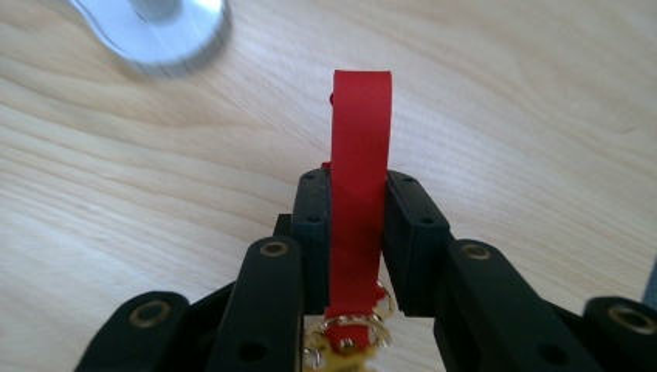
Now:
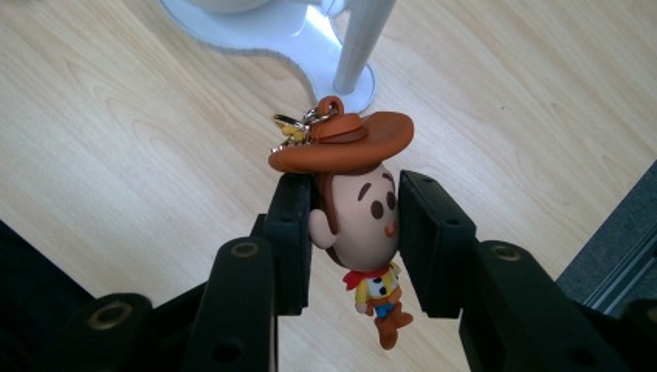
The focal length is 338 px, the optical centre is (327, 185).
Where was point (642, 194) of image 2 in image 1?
hidden
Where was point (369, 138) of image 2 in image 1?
moved
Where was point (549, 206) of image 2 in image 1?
[601, 142]
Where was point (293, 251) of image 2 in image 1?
on the gripper
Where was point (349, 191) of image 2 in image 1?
moved
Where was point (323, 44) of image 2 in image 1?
out of view
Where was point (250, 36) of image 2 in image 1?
out of view
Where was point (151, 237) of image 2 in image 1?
out of view
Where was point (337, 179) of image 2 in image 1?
moved
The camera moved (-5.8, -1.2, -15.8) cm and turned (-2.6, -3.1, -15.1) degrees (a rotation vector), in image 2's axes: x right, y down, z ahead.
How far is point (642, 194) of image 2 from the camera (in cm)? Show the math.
In image 1: hidden, so can't triangulate
Depth ≈ 113.9 cm
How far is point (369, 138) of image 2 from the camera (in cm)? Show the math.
In image 1: it moved, so can't triangulate
Depth ≈ 9.5 cm
